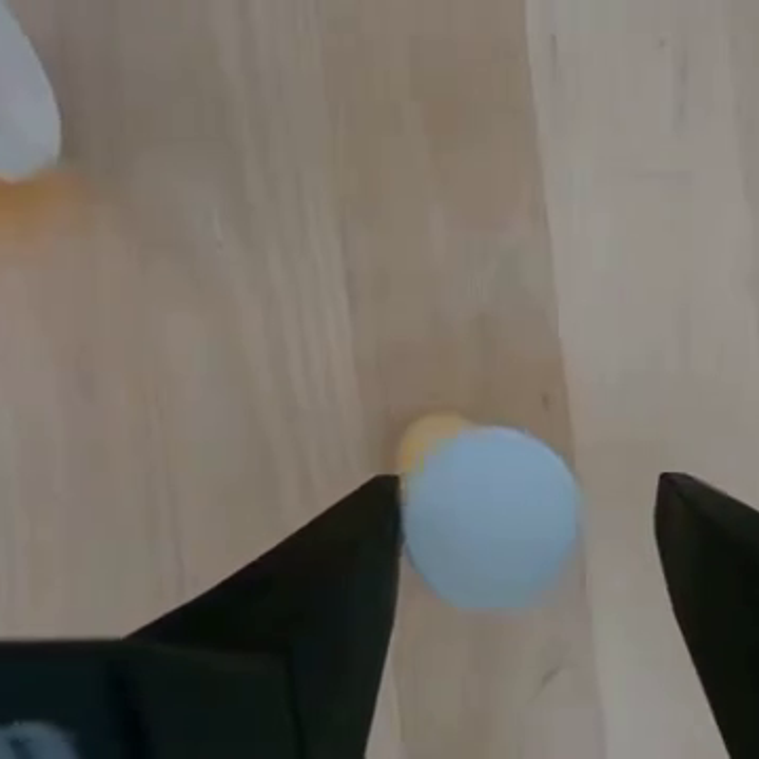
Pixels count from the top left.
Is the pale cap seen at [490, 517]'s width bigger than 0.013 m?

yes

Compute the depth of the pale cap seen at [490, 517] in camera coordinates. (in metres)

0.098 m from the camera.

